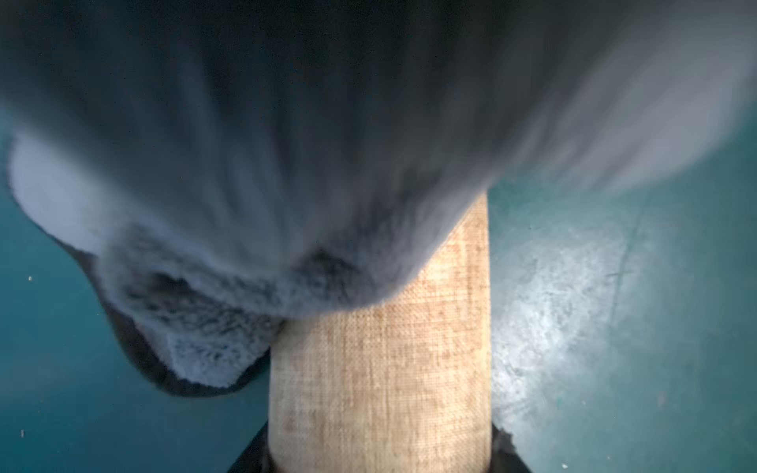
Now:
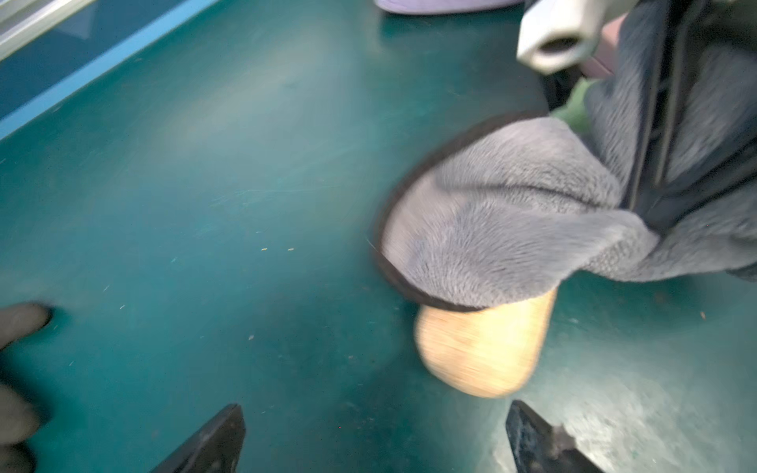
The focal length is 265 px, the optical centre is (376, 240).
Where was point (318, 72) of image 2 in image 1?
out of view
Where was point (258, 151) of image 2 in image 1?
out of view
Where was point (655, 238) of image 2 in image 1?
moved
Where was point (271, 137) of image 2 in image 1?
out of view
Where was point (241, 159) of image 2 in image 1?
out of view
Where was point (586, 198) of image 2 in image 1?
moved
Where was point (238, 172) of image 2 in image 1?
out of view
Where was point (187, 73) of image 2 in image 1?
out of view
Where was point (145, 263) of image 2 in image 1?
out of view
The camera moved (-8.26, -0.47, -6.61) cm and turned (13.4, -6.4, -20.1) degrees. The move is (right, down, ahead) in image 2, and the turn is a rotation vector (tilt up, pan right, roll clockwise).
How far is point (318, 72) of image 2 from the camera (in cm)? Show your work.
Same point in image 1: out of view, so can't triangulate
Depth by eye ≈ 26.9 cm
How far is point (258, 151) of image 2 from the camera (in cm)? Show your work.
Same point in image 1: out of view, so can't triangulate
Depth by eye ≈ 24.9 cm
